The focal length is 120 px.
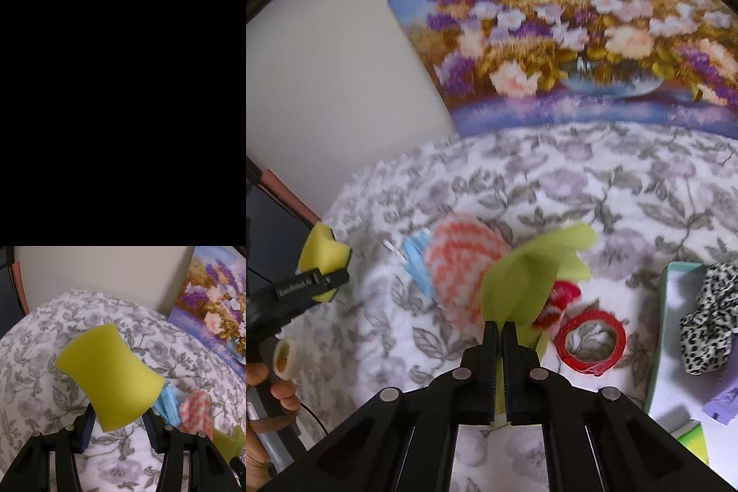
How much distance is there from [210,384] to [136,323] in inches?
10.92

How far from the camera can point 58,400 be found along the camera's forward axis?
191 mm

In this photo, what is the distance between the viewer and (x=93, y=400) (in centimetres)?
9.2

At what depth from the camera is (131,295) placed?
412 millimetres

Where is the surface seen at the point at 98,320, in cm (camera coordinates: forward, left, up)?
(32.6, 7.3, 15.0)

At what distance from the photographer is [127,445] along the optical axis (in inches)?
6.62

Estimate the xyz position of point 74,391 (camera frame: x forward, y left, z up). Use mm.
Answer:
(206, 92, -42)

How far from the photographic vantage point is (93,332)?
10.1 centimetres

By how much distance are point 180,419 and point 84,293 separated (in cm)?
57.7

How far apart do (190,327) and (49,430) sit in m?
0.491

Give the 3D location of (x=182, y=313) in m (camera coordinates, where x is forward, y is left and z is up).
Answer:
(0.329, -0.205, 0.194)

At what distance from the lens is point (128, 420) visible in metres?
0.090

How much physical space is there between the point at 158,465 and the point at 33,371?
332 mm

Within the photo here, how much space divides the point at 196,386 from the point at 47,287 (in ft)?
3.230

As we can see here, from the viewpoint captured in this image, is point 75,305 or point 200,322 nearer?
point 200,322

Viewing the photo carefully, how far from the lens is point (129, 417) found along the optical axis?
0.089 meters

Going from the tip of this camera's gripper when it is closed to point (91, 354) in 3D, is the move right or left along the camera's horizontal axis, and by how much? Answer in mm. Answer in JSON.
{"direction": "left", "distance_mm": 20}

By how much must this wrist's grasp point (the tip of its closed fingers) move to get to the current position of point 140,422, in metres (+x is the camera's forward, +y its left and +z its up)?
(0.065, -0.038, -0.054)

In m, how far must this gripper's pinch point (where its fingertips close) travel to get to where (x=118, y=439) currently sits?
0.089

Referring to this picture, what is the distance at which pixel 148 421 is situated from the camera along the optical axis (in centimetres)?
9.5

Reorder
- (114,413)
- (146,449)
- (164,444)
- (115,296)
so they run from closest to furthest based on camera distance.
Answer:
1. (164,444)
2. (114,413)
3. (146,449)
4. (115,296)

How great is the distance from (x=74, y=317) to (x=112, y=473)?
0.415 metres

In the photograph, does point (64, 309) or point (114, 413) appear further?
point (64, 309)

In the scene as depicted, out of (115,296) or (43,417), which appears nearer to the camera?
(43,417)

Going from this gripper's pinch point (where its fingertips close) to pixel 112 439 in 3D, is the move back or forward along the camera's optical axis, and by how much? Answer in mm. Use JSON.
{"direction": "forward", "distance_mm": 43}

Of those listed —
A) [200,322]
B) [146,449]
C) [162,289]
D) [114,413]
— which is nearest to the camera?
[114,413]

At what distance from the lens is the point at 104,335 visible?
0.101 metres
